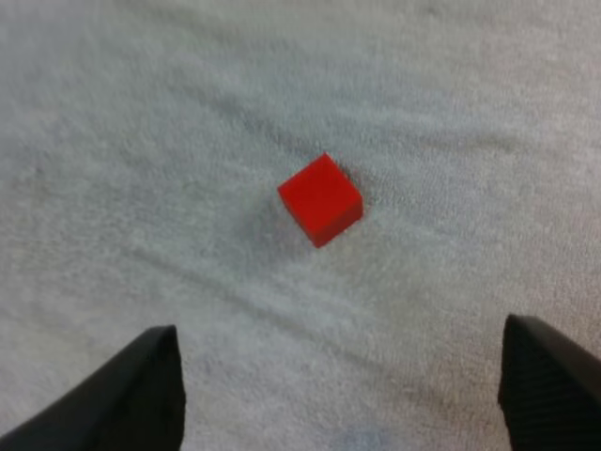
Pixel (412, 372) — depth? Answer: 35 centimetres.
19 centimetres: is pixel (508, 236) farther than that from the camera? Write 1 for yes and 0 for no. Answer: 1
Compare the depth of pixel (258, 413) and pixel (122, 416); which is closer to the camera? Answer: Pixel (122, 416).
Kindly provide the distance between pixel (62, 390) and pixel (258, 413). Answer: 13 centimetres.
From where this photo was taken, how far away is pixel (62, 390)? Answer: 36 centimetres.
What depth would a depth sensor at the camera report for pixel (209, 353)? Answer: 36 centimetres.
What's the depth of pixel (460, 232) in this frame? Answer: 37 centimetres.
